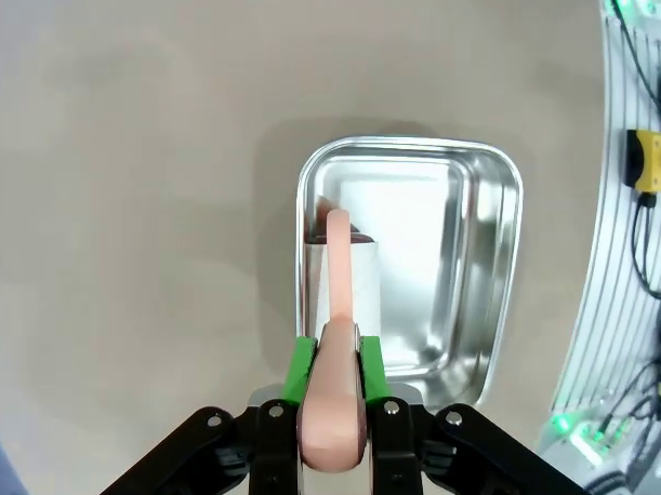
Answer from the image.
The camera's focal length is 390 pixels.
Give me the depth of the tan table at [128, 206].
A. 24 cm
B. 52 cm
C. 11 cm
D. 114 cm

A

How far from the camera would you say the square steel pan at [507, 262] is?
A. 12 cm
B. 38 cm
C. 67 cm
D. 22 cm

D

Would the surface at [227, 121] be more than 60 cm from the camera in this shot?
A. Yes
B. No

B

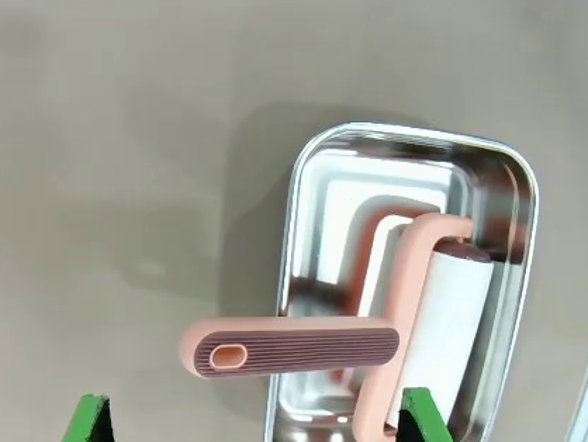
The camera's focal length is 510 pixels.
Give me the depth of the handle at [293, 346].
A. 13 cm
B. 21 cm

B

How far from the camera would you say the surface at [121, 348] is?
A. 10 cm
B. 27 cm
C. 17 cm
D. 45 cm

B

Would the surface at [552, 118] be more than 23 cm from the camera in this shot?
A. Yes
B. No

A

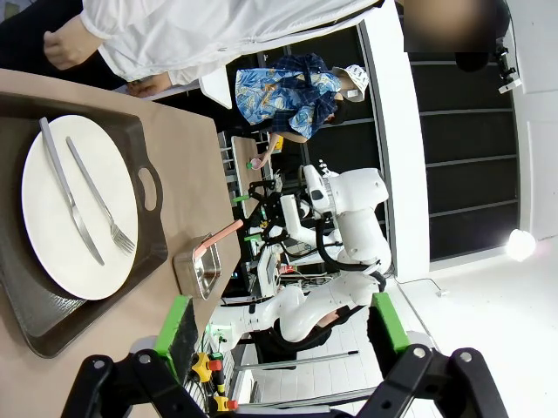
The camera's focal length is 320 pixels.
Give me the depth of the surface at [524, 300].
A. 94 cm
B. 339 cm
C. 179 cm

B

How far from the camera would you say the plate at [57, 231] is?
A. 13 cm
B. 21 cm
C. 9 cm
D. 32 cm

D

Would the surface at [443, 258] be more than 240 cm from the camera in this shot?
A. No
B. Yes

B

